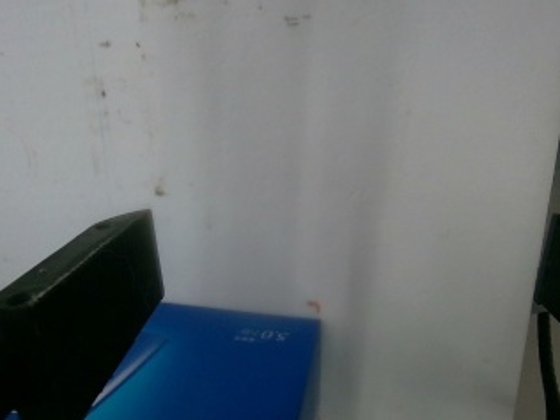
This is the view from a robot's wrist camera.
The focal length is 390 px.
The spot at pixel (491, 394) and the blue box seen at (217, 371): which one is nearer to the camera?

Going with the blue box seen at (217, 371).

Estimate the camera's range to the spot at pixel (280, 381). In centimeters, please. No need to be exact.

Depth: 21 cm.

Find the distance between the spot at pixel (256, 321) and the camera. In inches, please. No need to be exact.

Roughly 11 in.

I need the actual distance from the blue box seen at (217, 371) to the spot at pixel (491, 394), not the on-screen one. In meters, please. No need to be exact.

I get 0.20 m.

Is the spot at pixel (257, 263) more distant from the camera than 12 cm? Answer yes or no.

yes

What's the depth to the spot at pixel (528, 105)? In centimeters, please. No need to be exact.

Its depth is about 22 cm.

